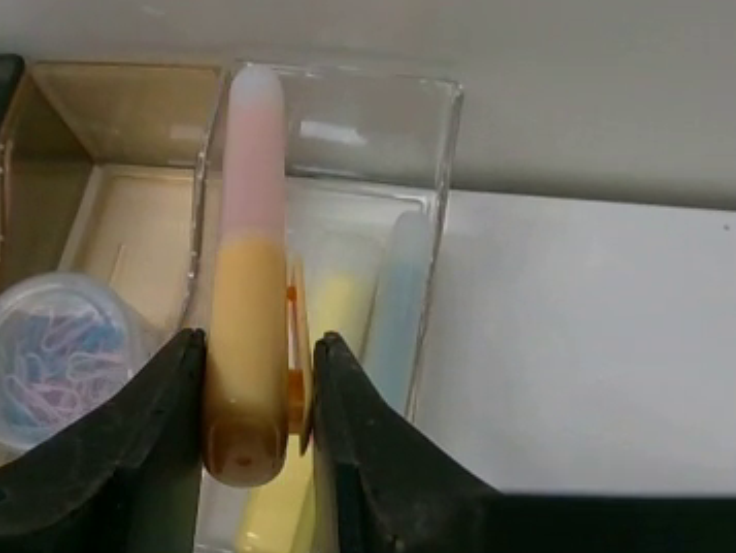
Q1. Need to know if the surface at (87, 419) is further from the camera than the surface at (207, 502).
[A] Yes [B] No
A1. B

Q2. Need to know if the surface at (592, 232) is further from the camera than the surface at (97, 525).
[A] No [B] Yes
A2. B

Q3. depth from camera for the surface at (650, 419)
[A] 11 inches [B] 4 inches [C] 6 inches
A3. A

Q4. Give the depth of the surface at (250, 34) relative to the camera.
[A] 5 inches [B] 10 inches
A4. B

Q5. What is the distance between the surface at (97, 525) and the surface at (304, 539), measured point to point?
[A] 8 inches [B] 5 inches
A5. A

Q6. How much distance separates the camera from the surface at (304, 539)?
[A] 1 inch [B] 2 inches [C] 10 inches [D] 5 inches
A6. C

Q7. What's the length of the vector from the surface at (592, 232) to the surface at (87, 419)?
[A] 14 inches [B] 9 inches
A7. B

